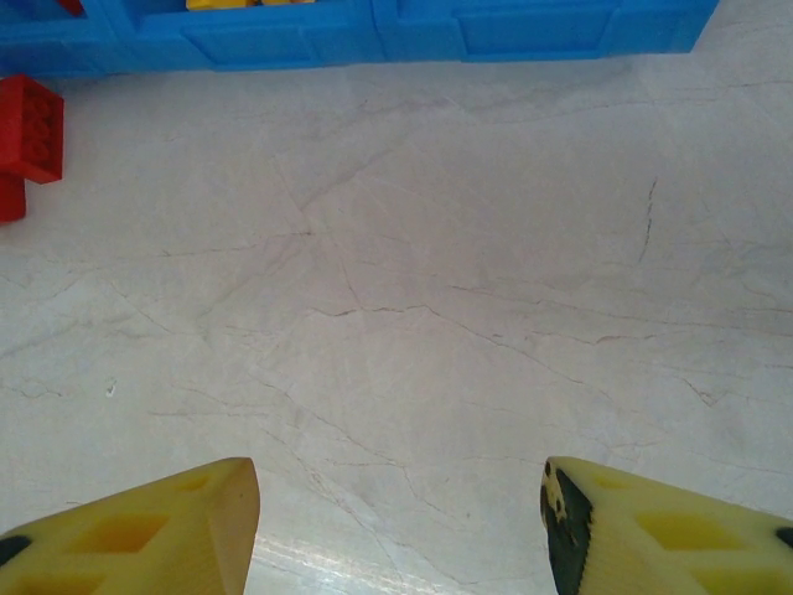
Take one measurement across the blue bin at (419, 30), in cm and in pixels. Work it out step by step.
True size: about 14.8 cm
Edge pixels: (378, 30), (701, 30)
Size in pixels = 701 - 378 = 323 px
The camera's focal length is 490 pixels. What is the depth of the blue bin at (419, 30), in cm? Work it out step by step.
Depth = focal length * true size / size in pixels = 490 * 14.8 / 323 = 22.5 cm
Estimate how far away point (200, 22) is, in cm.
26.3
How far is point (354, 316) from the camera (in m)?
0.28
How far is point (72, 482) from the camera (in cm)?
29.8
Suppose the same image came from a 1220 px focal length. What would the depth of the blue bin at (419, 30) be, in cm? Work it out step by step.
Depth = focal length * true size / size in pixels = 1220 * 14.8 / 323 = 55.9 cm
